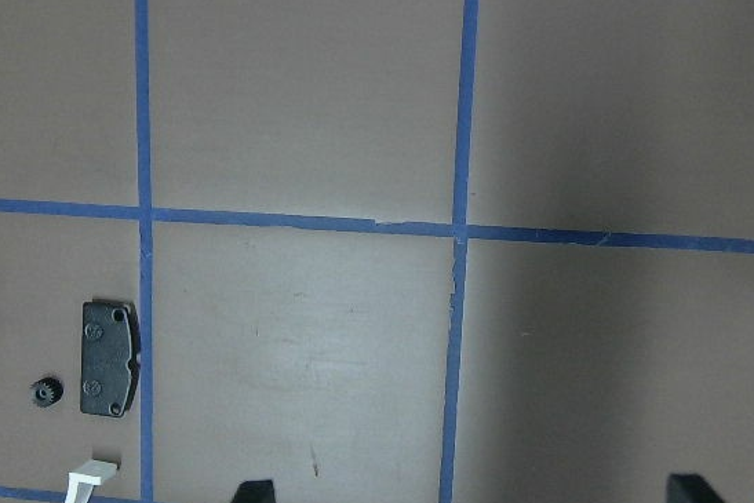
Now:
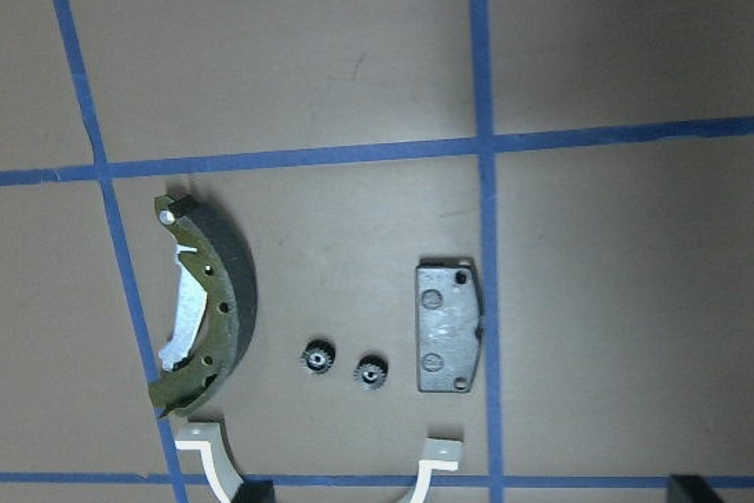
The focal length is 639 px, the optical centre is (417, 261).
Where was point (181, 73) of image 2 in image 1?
out of view
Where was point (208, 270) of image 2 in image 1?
out of view
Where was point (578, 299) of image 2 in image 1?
[213, 347]
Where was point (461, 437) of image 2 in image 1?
[117, 461]
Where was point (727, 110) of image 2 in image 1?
[319, 210]
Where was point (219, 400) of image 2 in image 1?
out of view
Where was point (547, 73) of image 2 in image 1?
[191, 166]
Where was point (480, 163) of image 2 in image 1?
[140, 227]
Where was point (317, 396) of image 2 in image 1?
[2, 410]
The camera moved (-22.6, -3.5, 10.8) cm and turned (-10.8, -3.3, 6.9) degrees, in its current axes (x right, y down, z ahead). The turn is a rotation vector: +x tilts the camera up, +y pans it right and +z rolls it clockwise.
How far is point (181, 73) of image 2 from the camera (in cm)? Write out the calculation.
Same point in image 1: out of view, so can't triangulate
Depth by eye ≈ 37.8 cm
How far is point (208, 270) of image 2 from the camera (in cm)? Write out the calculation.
Same point in image 1: out of view, so can't triangulate
Depth by eye ≈ 40.6 cm
